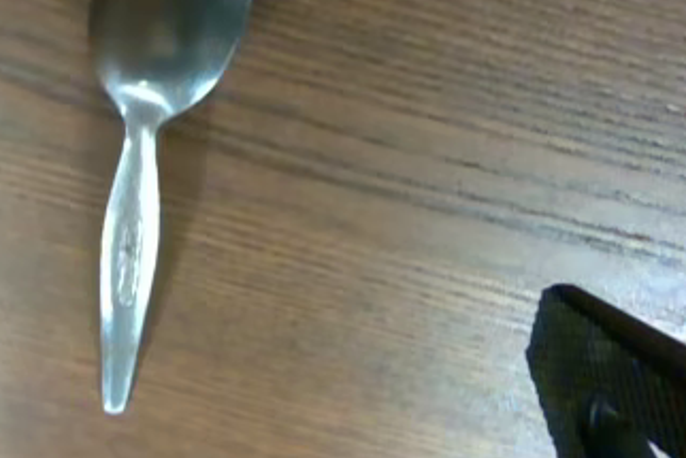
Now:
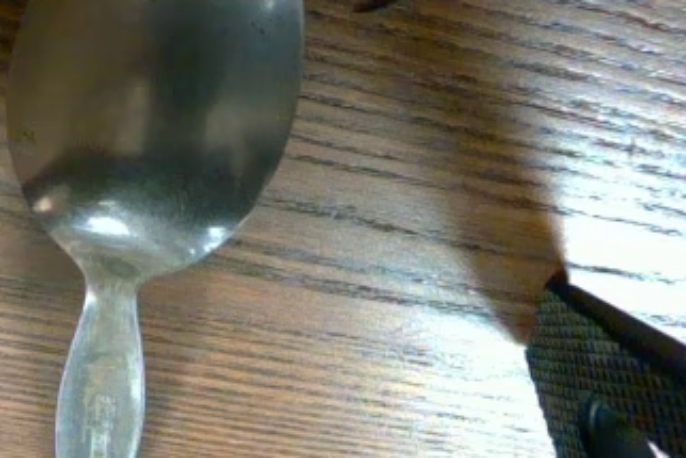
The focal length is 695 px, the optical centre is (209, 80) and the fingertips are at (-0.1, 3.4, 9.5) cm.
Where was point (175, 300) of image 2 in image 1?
[185, 174]
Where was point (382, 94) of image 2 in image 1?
[309, 30]
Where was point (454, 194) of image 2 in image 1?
[362, 102]
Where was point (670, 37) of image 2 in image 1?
out of view
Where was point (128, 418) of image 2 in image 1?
[147, 242]
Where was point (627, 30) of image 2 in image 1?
out of view
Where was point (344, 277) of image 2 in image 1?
[293, 160]
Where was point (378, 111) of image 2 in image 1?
[307, 41]
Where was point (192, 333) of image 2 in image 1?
[194, 198]
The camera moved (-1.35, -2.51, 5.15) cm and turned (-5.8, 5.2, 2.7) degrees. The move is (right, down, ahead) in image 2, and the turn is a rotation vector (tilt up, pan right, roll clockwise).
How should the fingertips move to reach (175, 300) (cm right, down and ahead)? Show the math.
In image 1: (185, 174)
Lens distortion: small
Corrected for the turn = (185, 174) rotated by (5.8, -5.2, -2.7) degrees = (125, 106)
Disparity in y = 106 - 300 = -194 px
Pixels from centre = 106 - 80 = 26 px
Depth = (focal length · move down - pixels from centre · move ahead) / disparity = (695 · (-2.51) - 26 · 5.15) / (-194) = (-1744.45 - 133.9) / (-194) = -1878.35 / (-194) = 9.7 cm
Right of the camera = (x - centre x) · depth / focal length = (175 - 209) · 9.7 / 695 = -0.5 cm
Down from the camera = (y - centre y) · depth / focal length = (300 - 80) · 9.7 / 695 = 3.1 cm
Offset = (right, down, depth) - fingertips = (-0.5, 3.1, 9.7) - (-0.1, 3.4, 9.5) = (-0.4, -0.3, 0.2) cm
Between the fingers? yes
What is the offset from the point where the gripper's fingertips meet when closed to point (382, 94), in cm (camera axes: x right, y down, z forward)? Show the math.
In image 1: (309, 30)
Lens distortion: small
Corrected for the turn = (309, 30) rotated by (5.8, -5.2, -2.7) degrees = (242, -44)
Disparity in x = 242 - 382 = -140 px
Pixels from centre = 242 - 209 = 33 px
Depth = (focal length · move right - pixels from centre · move ahead) / disparity = (695 · (-1.35) - 33 · 5.15) / (-140) = (-938.25 - 169.95) / (-140) = -1108.2 / (-140) = 7.9 cm
Right of the camera = (x - centre x) · depth / focal length = (382 - 209) · 7.9 / 695 = 2.0 cm
Down from the camera = (y - centre y) · depth / focal length = (94 - 80) · 7.9 / 695 = 0.2 cm
Offset = (right, down, depth) - fingertips = (2.0, 0.2, 7.9) - (-0.1, 3.4, 9.5) = (2.1, -3.2, -1.6) cm
Between the fingers? no
